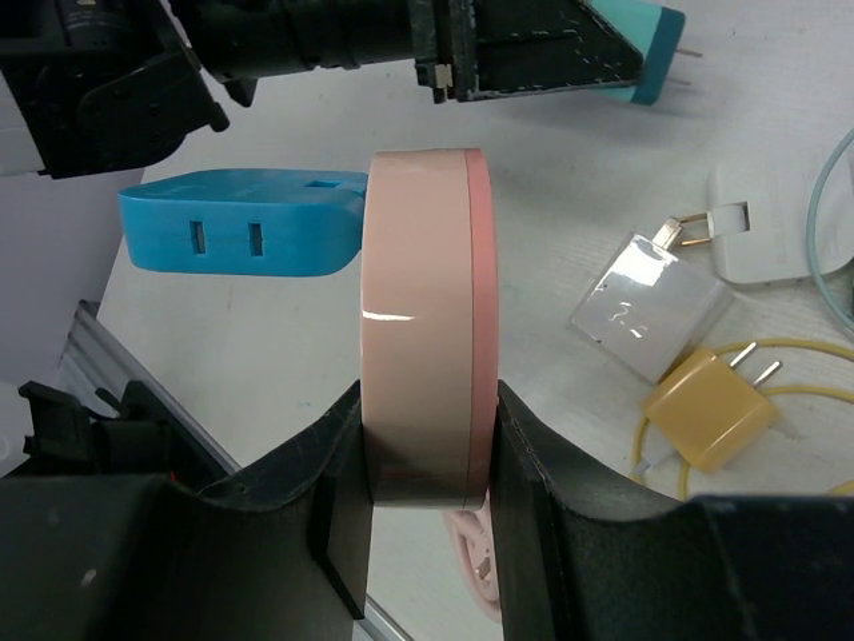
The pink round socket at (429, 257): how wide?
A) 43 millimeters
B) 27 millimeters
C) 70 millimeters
B
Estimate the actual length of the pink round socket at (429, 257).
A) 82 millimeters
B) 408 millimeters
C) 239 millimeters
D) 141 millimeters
A
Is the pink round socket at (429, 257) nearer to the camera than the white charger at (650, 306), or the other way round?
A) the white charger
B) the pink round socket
B
